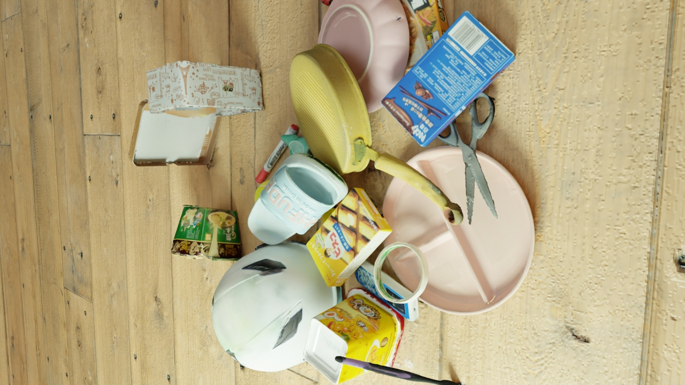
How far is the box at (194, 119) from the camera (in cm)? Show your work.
Endpoints: (138, 107), (264, 107)
Real span ≈ 23.8 cm
Span in the image = 264 - 138 = 126 px
Focal length ≈ 490 px
Depth = focal length * real span / span in the image = 490 * 23.8 / 126 = 92.6 cm
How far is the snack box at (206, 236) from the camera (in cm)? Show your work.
Endpoints: (172, 241), (241, 241)
Real span ≈ 14.0 cm
Span in the image = 241 - 172 = 69 px
Depth = focal length * real span / span in the image = 490 * 14.0 / 69 = 99.4 cm
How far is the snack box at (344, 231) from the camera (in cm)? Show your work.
Endpoints: (375, 206), (317, 268)
Real span ≈ 13.1 cm
Span in the image = sqrt((375 - 317)^2 + (268 - 206)^2) = 85 px
Depth = focal length * real span / span in the image = 490 * 13.1 / 85 = 75.5 cm
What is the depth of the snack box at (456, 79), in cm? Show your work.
Endpoints: (492, 33), (402, 126)
Real span ≈ 16.7 cm
Span in the image = sqrt((492 - 402)^2 + (126 - 33)^2) = 129 px
Depth = focal length * real span / span in the image = 490 * 16.7 / 129 = 63.4 cm
